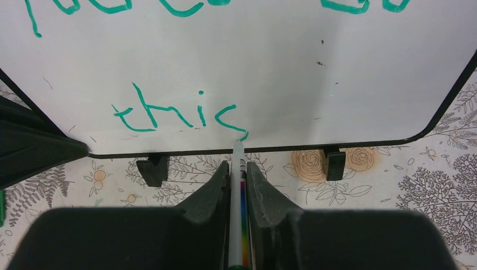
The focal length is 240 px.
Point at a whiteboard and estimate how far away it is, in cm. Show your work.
Position in the image: (153, 75)
Edge pixels: (9, 77), (458, 77)
Size in pixels = 458 - 9 = 449 px
Actual size ≈ 28.8 cm
Depth = focal length * actual size / size in pixels = 240 * 28.8 / 449 = 15.4 cm
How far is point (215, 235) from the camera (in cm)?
6.5
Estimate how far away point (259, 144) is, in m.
0.196
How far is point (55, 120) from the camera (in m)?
0.197
